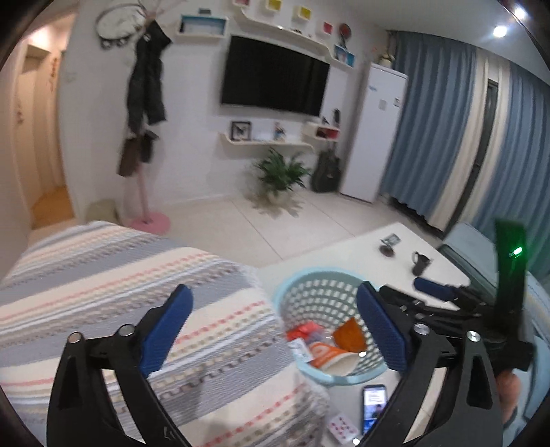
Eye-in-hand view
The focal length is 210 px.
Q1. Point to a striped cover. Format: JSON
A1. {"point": [120, 296]}

